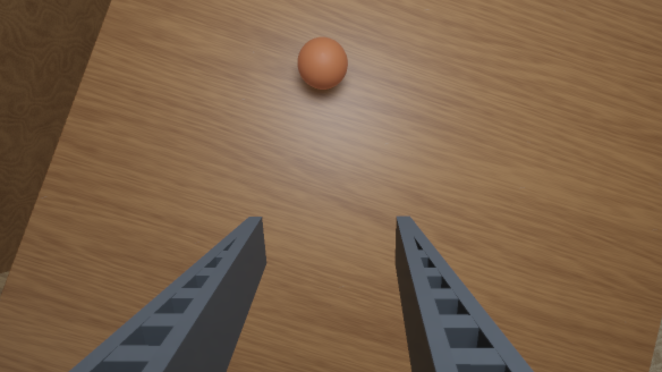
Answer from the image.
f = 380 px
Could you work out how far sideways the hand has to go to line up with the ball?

2.8 cm left

